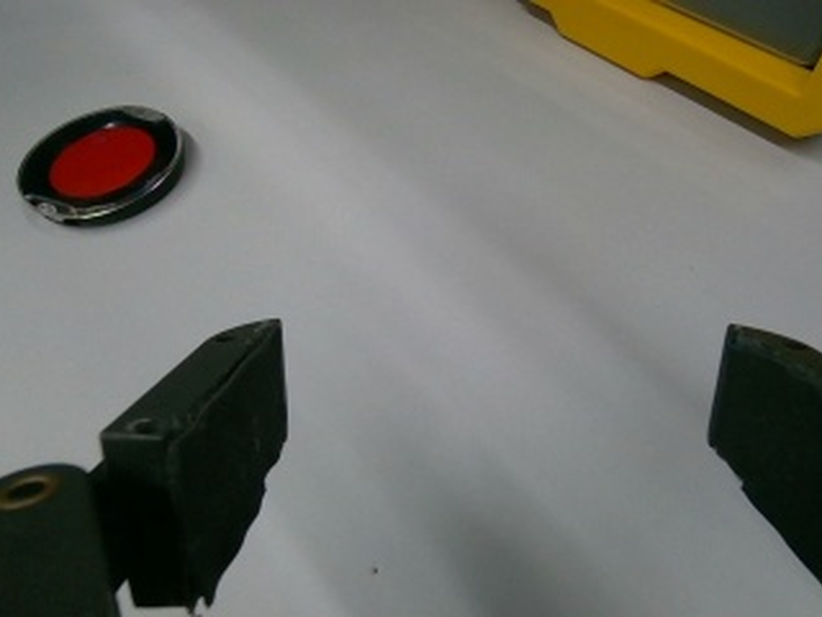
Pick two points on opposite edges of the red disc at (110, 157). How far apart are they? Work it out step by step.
True size ≈ 4.0 cm
Edge pixels: (52, 186), (149, 138)
Size in pixels = √((149 - 52)² + (186 - 138)²) = 108 px
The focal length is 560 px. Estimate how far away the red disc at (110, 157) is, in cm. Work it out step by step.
Depth = focal length × true size / size in pixels = 560 × 4.0 / 108 = 20.7 cm
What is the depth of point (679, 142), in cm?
21.7
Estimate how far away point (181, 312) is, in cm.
18.6
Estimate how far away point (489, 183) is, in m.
0.211
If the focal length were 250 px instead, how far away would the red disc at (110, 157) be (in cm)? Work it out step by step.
Depth = focal length × true size / size in pixels = 250 × 4.0 / 108 = 9.3 cm
